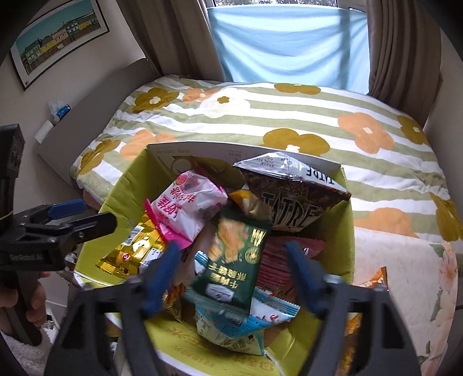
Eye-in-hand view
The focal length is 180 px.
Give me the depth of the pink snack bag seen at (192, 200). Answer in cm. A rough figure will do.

21cm

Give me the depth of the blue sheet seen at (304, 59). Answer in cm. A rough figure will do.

87cm

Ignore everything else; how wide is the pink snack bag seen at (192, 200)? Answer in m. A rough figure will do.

0.09m

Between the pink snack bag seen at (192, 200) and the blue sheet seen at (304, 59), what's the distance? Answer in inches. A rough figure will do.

51in

